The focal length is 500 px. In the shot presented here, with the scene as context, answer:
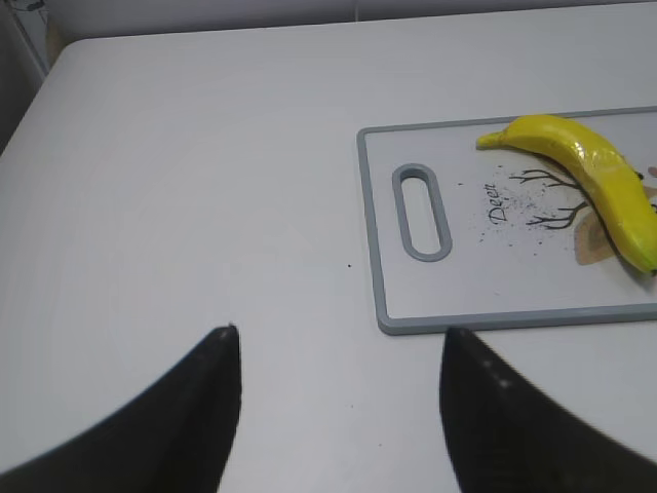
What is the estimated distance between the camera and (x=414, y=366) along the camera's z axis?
35.4 centimetres

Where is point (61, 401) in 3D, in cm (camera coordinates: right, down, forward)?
(-18.8, 11.8, 35.3)

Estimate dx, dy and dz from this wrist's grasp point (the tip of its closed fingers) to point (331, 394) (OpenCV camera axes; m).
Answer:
(-0.003, 0.079, 0.224)

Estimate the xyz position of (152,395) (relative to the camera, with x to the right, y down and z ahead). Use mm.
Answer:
(-30, 28, 85)

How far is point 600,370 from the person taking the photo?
346 mm

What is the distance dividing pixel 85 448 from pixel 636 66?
64.1 centimetres

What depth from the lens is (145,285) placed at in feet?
1.34

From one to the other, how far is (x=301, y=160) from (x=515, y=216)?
0.20 metres

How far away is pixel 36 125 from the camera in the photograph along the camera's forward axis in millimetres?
551

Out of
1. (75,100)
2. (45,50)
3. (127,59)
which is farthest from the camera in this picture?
(45,50)

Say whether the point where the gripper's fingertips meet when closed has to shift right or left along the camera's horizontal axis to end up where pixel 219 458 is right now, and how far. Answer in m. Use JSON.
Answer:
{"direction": "left", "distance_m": 0.025}

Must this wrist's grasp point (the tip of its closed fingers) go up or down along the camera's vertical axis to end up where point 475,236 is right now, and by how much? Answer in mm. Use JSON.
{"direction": "up", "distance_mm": 28}

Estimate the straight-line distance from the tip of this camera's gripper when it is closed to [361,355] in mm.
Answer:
248

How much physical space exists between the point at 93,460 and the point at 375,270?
340 mm

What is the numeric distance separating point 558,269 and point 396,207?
0.450 ft

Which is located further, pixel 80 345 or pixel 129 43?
pixel 129 43

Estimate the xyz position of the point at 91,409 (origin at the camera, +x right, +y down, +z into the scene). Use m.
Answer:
(-0.164, 0.122, 0.348)

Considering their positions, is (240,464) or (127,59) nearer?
(240,464)

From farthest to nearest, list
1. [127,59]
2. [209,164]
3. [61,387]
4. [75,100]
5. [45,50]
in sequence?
[45,50], [127,59], [75,100], [209,164], [61,387]

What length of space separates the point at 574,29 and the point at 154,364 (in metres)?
0.59

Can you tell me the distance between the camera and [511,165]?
0.46 m

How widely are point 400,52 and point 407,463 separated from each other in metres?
0.46

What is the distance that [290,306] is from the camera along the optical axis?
1.277 ft

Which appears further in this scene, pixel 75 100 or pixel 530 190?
pixel 75 100

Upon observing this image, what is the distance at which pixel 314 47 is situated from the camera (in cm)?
61.7

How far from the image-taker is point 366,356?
36.0 centimetres

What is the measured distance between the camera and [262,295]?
1.304ft
